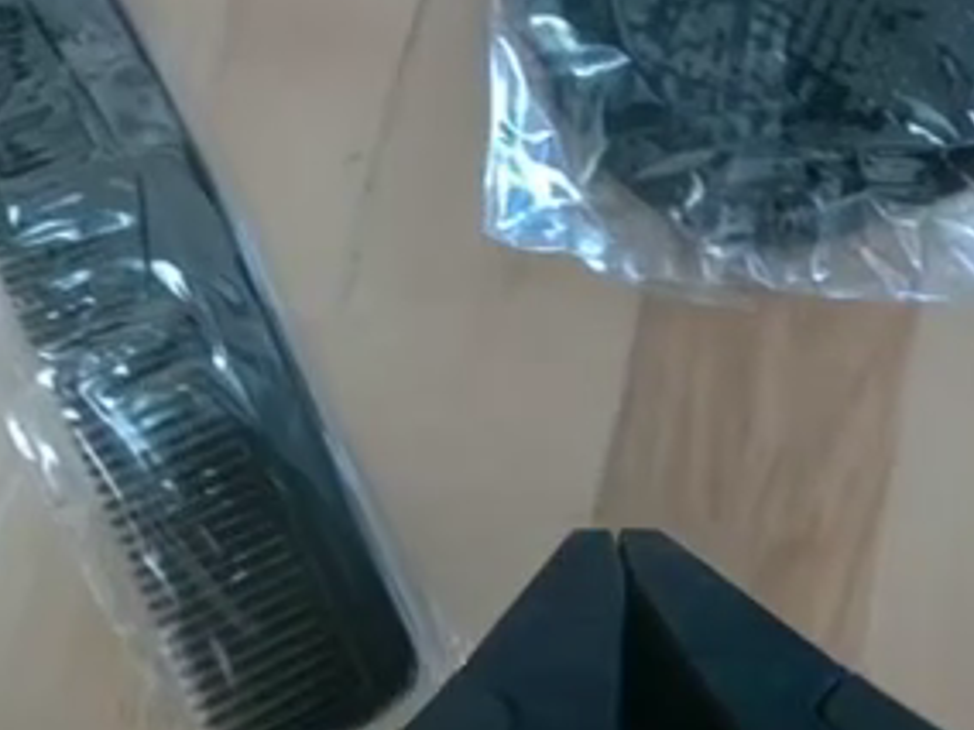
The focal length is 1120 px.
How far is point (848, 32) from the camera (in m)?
0.172
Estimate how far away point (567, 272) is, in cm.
16.3
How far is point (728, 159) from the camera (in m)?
0.164
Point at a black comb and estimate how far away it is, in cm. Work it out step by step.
Position in the image: (173, 382)
Opposite edges: (33, 343), (239, 251)
Span in the image = sqrt((239 - 33)^2 + (343 - 251)^2) = 226 px
Physical span: about 2.9 cm
Distance = focal length * physical span / span in the image = 1120 * 2.9 / 226 = 14.4 cm
